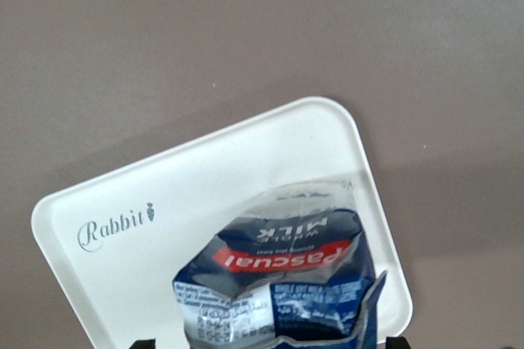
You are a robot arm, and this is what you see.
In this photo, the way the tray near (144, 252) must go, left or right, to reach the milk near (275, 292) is right.
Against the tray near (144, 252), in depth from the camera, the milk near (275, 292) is closer.
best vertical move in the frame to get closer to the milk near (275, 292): up
